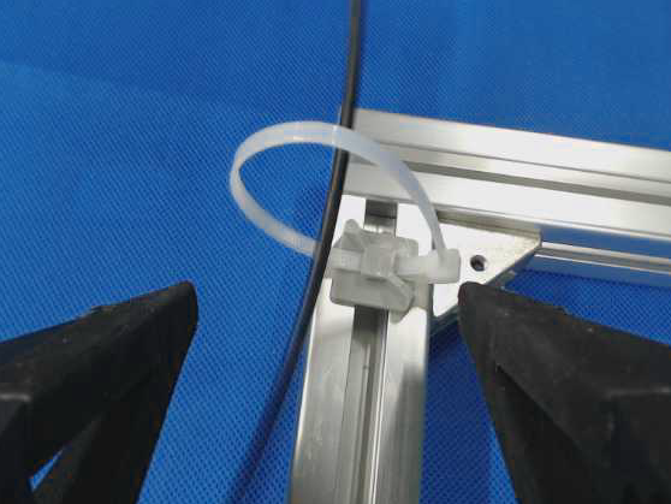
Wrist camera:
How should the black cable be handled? Gently, without kinking it
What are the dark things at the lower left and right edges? Gripper fingers
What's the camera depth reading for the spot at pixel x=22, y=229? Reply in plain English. The spot at pixel x=22, y=229 sits 8.5 inches from the camera.
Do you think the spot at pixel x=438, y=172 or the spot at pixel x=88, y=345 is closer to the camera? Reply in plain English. Looking at the spot at pixel x=438, y=172 and the spot at pixel x=88, y=345, the camera sits closer to the spot at pixel x=88, y=345.
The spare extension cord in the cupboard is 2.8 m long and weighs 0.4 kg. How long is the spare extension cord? The spare extension cord is 2.8 m long.
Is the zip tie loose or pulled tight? Loose, in a wide loop
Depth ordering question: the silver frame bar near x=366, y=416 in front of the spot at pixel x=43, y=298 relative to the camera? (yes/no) Yes.
